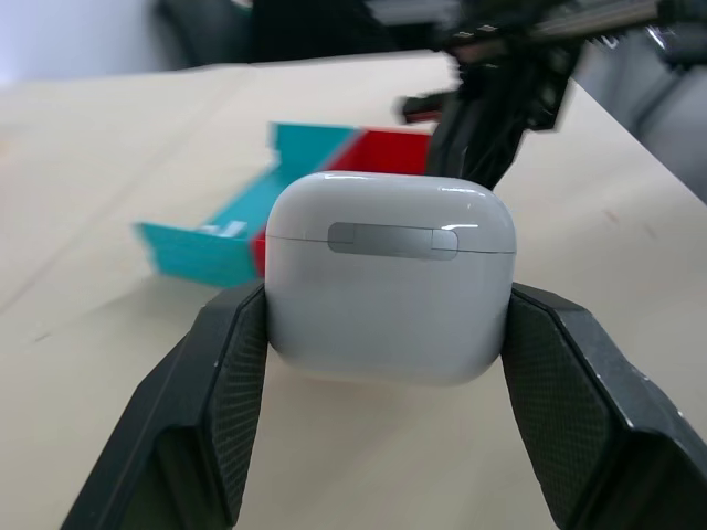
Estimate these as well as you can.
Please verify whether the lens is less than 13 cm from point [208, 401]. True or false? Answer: True
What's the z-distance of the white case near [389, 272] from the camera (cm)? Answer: 8.7 cm
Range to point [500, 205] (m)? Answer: 0.087 m
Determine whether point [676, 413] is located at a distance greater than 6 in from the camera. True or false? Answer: False
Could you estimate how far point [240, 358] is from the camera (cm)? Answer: 7.7 cm
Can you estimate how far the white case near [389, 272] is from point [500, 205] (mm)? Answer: 26 mm
